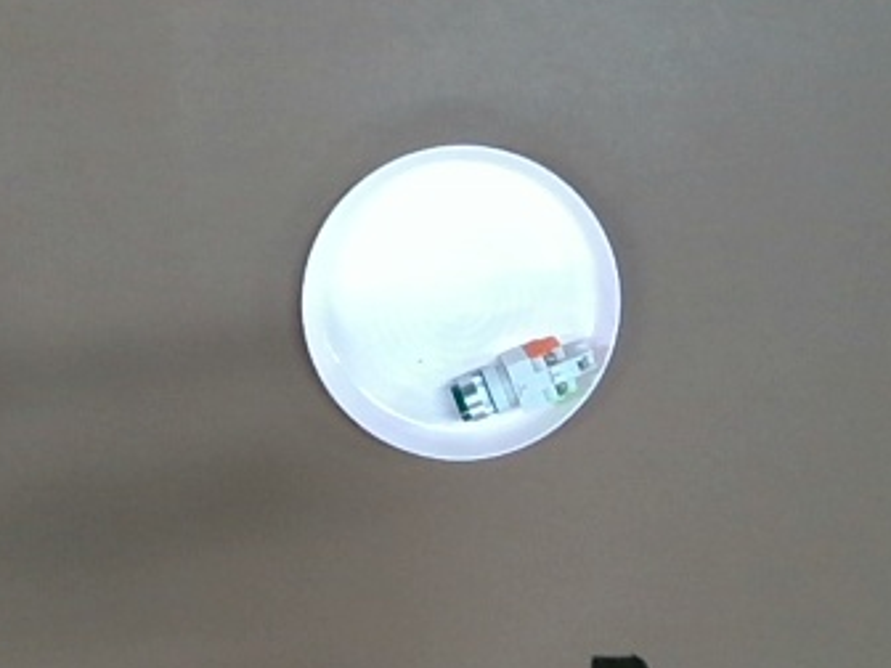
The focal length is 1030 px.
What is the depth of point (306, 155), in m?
0.61
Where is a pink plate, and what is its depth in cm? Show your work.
Position in the image: (407, 239)
Endpoints: (300, 303), (621, 303)
Size in the image = 621 − 300 = 321 px
Real size ≈ 18.8 cm
Depth = focal length × real size ÷ size in the image = 1030 × 18.8 ÷ 321 = 60.3 cm
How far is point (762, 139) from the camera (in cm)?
59.6
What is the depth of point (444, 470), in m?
0.63
